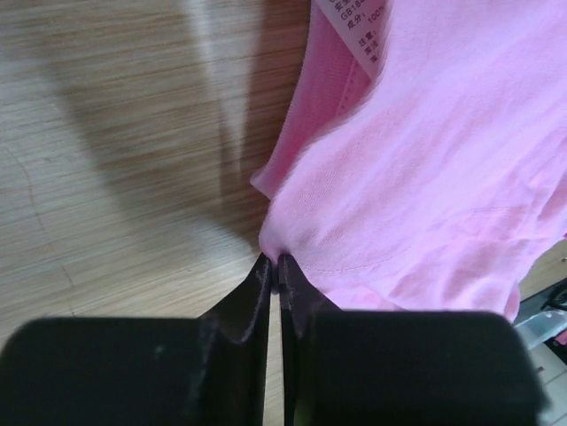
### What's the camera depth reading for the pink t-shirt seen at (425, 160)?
It's roughly 13.9 cm from the lens.

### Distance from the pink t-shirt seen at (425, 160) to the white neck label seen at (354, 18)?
About 6.7 cm apart.

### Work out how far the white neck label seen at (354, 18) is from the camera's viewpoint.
Roughly 9.3 cm.

